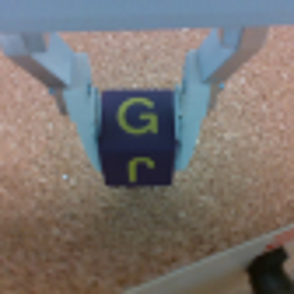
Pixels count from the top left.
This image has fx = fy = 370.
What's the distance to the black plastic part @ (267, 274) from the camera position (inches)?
10.6
